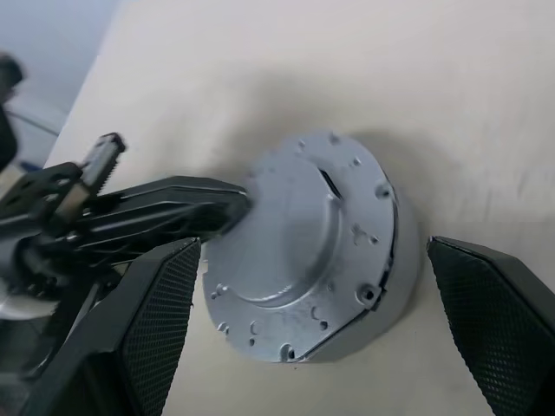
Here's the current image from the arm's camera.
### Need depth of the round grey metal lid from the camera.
12.2 centimeters.

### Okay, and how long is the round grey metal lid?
9.2 centimeters.

